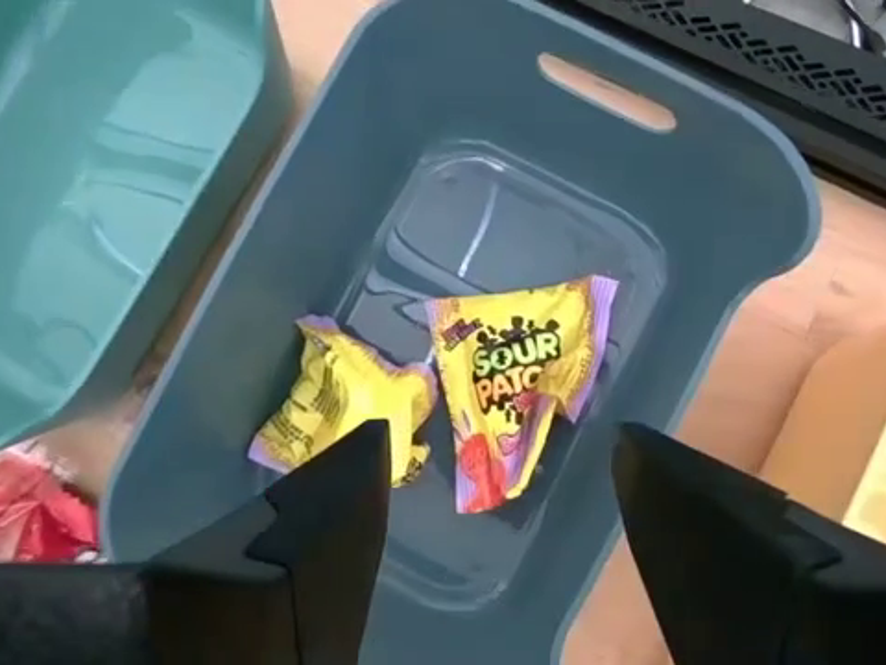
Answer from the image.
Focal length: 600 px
If this photo were placed immediately to the left of another photo, would the teal bin at column 71, row 120 be closer to the join than to this photo's outer edge? -> no
Trimming one side off the image so that the teal bin at column 71, row 120 stays in, which side goes, the right or left? -> right
